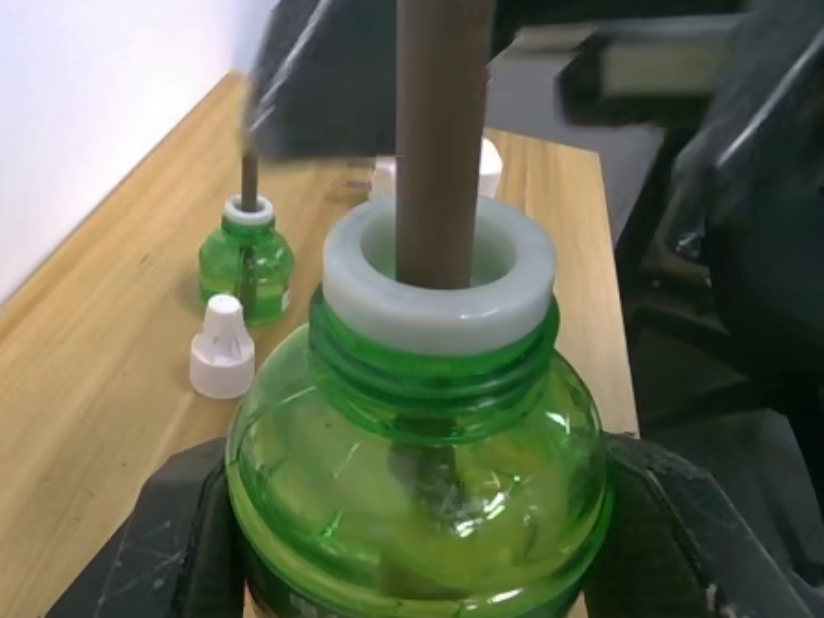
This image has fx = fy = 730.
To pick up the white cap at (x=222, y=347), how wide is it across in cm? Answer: 2.5
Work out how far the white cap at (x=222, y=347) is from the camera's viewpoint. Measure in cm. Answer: 29.9
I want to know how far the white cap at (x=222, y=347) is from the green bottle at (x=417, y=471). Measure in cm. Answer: 23.9
